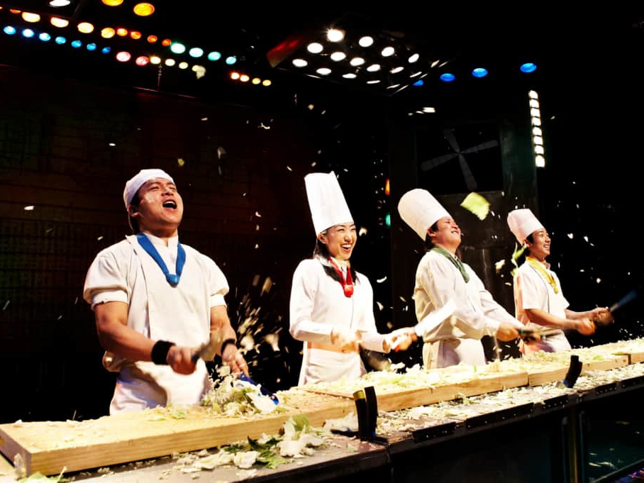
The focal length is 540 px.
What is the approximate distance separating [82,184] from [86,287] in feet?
8.42

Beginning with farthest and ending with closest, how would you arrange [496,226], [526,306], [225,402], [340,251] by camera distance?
[496,226]
[526,306]
[340,251]
[225,402]

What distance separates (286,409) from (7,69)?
3807mm

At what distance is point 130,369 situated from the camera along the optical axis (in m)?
2.06

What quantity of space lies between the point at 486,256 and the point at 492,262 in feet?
0.27

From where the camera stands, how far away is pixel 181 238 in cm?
472

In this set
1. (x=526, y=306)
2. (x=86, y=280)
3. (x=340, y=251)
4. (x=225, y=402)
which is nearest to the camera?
(x=225, y=402)

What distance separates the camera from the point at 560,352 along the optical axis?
123 inches

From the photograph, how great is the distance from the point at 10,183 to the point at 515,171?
445 cm

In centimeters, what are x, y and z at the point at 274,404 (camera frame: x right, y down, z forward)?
(-14, 49, 162)

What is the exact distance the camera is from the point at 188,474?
121cm

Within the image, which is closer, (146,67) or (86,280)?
(86,280)

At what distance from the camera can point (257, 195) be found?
5113 mm

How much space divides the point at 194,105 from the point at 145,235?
2810 millimetres

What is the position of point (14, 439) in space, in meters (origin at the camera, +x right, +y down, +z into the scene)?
(-0.73, 0.47, 1.30)

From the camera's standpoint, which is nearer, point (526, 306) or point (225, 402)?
point (225, 402)

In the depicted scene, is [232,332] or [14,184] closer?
[232,332]

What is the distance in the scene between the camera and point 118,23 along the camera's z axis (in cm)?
328

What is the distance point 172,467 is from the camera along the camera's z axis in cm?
127

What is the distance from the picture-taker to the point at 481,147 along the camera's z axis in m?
5.48

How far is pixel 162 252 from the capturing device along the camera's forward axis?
2258 mm

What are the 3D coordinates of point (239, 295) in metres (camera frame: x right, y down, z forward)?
(-0.75, 0.49, 4.94)

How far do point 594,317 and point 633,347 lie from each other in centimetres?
34
